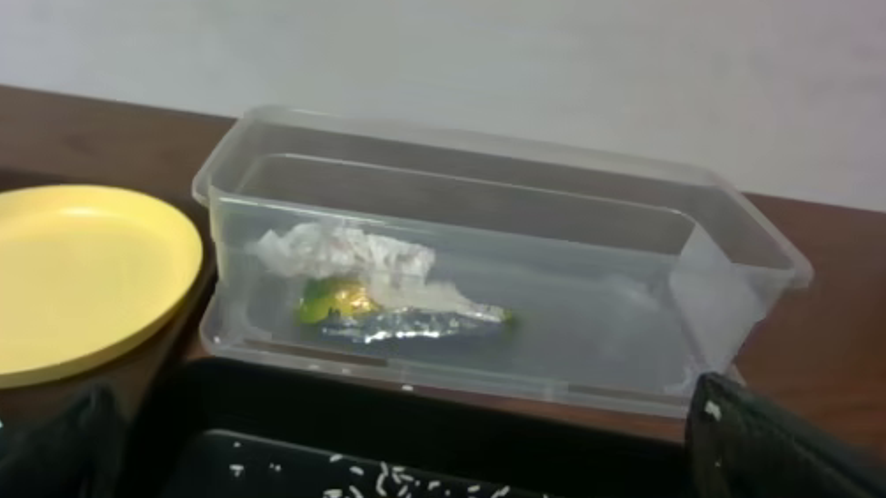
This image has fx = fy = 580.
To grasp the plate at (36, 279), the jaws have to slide left.
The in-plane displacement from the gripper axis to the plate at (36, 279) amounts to 223 millimeters left and 110 millimeters down.
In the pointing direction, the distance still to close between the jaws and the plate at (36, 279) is 231 millimeters.
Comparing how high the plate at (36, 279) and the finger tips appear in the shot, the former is higher.
